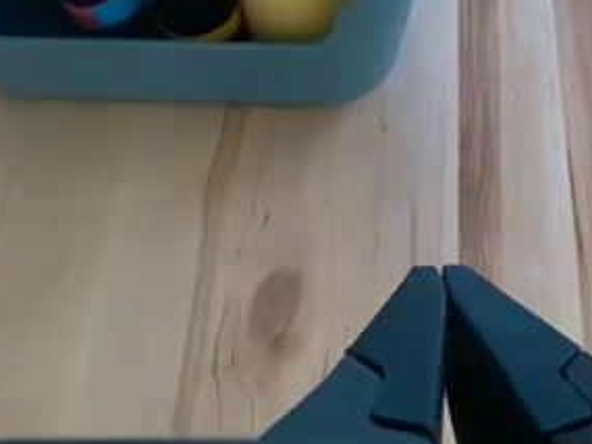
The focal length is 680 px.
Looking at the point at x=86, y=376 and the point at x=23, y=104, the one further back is the point at x=23, y=104.
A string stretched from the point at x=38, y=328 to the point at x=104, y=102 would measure 3.8 inches.
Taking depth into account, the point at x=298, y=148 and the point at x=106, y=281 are 3.5 inches apart.
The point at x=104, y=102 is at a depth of 11.6 inches.
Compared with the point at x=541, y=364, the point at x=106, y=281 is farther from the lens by 7.4 inches.
